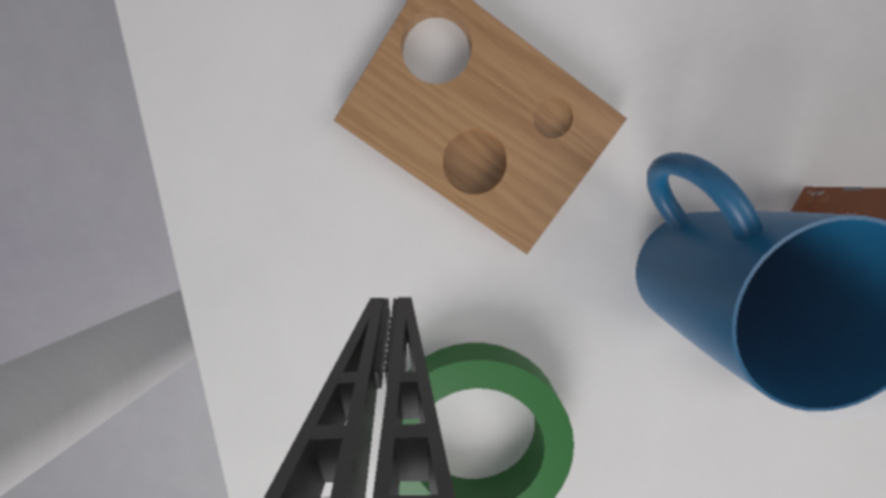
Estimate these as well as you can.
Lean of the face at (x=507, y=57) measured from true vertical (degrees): 90
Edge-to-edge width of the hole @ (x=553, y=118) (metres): 0.021
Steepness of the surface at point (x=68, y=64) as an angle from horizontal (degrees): 0
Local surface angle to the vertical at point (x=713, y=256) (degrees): 2
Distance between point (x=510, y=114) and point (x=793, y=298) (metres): 0.173
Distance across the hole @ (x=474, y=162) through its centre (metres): 0.034
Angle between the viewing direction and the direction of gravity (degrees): 10
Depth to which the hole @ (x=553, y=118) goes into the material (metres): 0.004
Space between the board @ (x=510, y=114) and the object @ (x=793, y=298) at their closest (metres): 0.025
